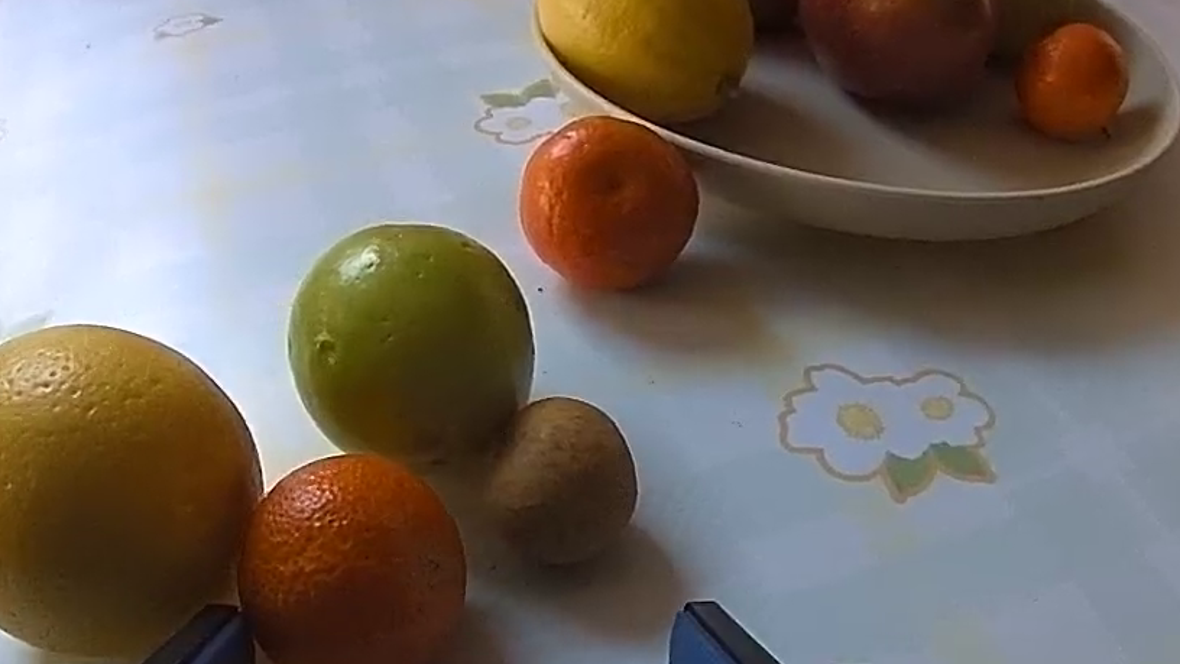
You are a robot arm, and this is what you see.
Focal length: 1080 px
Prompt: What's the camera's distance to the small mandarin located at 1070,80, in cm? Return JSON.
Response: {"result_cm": 25.9}

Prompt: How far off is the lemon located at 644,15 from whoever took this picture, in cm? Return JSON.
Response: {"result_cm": 25.9}

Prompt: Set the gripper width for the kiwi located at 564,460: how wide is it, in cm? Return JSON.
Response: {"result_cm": 2.5}

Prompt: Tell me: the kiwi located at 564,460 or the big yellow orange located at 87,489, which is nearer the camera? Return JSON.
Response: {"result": "big yellow orange"}

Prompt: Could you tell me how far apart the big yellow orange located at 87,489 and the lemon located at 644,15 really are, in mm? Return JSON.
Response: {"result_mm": 183}

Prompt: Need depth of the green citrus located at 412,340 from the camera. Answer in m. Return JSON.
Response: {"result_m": 0.183}

